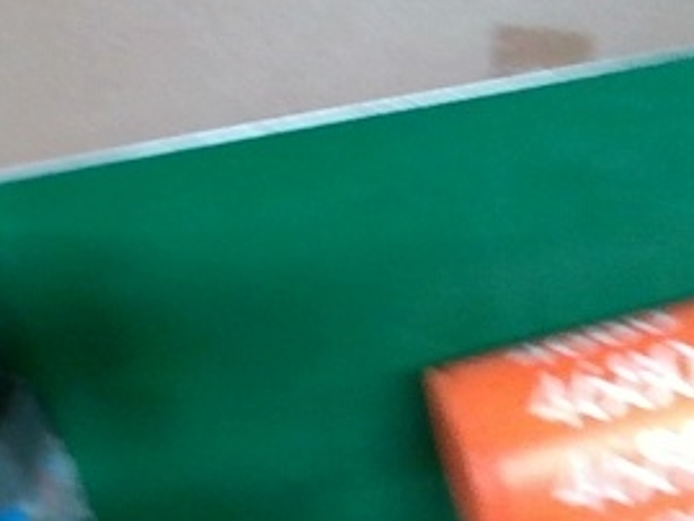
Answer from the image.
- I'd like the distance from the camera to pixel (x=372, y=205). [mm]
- Its depth is about 228 mm.
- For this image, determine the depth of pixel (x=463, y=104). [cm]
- I'd estimate 22.7 cm.
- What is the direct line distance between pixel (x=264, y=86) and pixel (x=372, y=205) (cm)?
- Estimated: 8.0 cm.
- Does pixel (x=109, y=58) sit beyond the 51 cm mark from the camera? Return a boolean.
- False
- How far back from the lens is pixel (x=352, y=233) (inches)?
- It's 9.0 in away.
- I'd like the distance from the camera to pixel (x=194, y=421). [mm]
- I'd estimate 232 mm.
